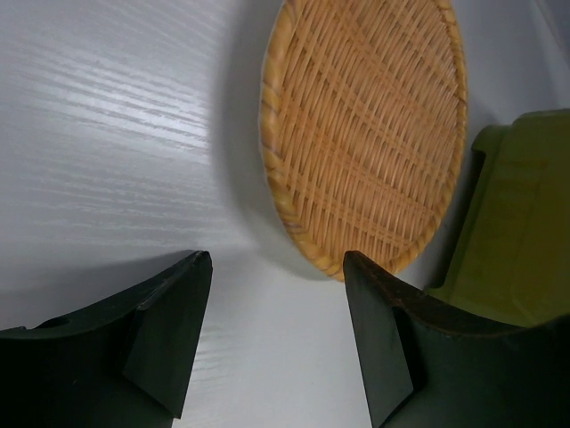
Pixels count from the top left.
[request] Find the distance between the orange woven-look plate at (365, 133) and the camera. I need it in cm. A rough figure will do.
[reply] 19 cm or so.
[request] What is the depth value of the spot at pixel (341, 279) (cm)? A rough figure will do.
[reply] Maybe 18 cm.
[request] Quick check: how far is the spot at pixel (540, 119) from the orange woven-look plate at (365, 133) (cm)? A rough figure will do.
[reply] Close to 17 cm.
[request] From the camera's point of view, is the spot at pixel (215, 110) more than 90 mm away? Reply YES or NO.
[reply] YES.
